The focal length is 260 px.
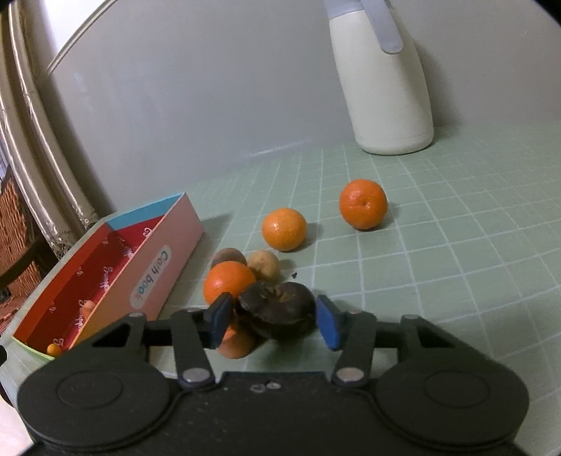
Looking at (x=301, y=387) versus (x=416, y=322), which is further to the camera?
(x=416, y=322)

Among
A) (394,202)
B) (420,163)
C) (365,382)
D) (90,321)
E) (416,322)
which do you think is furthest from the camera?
(420,163)

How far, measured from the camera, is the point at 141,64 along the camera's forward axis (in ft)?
1.40

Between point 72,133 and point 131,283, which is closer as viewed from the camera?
point 131,283

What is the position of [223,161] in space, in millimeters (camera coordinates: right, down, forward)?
(-107, -168, 535)

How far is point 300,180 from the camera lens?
35.8 cm

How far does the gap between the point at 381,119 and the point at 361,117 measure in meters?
0.03

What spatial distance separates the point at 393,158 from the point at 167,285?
0.32 m

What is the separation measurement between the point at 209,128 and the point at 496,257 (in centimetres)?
52.3

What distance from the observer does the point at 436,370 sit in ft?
0.17

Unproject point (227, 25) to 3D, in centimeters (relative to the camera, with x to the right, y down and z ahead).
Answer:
(-8.6, -39.7, 35.8)

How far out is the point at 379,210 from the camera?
201 millimetres

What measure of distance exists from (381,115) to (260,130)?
25.1 cm

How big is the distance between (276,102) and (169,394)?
19.10 inches

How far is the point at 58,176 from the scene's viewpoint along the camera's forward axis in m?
0.57

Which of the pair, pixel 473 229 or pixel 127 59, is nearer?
pixel 473 229

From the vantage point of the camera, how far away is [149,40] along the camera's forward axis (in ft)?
1.28

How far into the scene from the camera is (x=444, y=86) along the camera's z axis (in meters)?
0.33

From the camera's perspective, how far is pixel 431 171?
0.26 metres

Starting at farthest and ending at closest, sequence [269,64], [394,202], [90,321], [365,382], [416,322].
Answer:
[269,64] > [394,202] > [90,321] > [416,322] > [365,382]

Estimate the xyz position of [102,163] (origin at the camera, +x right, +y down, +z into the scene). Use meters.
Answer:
(-0.491, -0.219, 0.610)

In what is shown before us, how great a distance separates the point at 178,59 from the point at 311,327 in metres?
0.54

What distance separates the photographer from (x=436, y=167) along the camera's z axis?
26.4 cm
